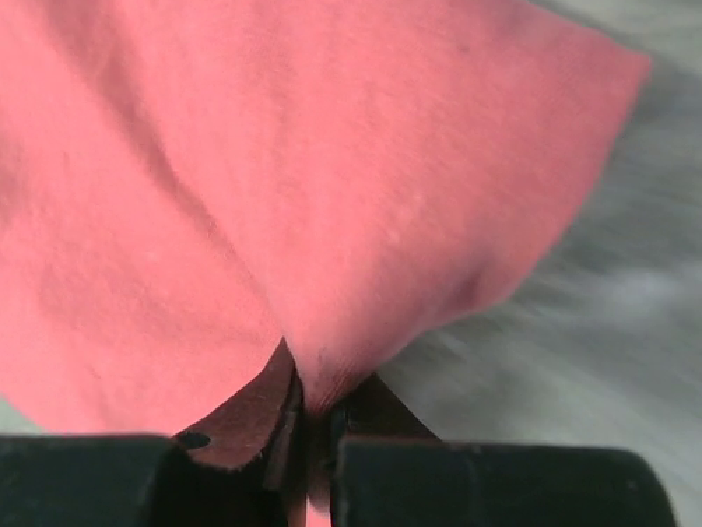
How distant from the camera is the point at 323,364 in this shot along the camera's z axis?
0.112 m

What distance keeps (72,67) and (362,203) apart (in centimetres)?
10.9

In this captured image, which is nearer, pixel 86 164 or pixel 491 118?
pixel 491 118

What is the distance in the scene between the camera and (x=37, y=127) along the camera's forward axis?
7.62 inches

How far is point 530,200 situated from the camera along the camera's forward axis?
0.471ft

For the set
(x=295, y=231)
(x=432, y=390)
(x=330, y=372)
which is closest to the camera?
(x=330, y=372)

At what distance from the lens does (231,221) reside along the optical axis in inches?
6.59

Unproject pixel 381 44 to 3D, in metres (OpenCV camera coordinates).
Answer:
(0.008, -0.056, 0.141)

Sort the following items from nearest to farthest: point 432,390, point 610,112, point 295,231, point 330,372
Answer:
point 330,372, point 610,112, point 295,231, point 432,390

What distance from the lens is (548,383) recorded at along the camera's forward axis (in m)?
0.171

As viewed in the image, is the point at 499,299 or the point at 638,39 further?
the point at 499,299

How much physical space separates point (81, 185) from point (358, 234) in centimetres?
11.1

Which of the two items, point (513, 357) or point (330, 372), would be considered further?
point (513, 357)

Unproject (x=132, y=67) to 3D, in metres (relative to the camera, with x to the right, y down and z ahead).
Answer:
(-0.068, -0.061, 0.170)

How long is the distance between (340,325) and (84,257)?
0.115m

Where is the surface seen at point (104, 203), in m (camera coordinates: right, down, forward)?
(-0.087, -0.021, 0.192)

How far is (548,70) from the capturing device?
13.1 cm

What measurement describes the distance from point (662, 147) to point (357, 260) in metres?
0.079

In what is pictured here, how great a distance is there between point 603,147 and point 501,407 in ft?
0.294

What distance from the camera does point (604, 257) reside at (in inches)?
5.86

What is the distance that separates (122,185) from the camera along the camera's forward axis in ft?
0.608

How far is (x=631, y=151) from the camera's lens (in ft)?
0.445

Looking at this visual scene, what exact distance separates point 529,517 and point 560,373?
149 mm
